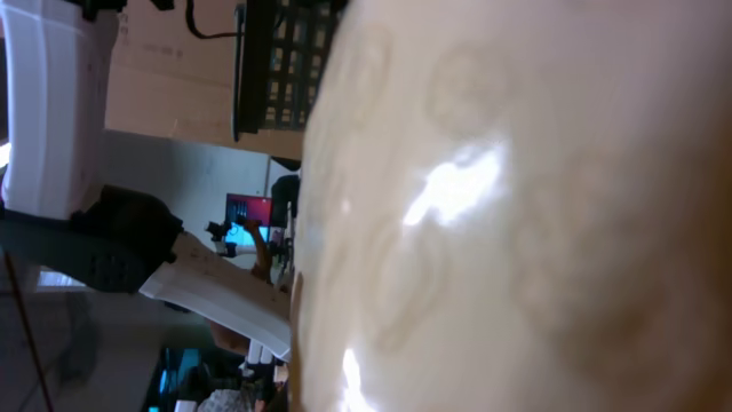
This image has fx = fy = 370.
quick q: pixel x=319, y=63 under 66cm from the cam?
Yes.
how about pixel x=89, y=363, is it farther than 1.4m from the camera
Yes.
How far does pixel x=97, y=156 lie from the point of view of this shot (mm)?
339mm or so.
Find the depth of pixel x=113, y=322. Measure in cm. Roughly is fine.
Depth: 296cm.
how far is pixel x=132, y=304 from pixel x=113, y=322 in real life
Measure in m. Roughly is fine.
0.21m or so.
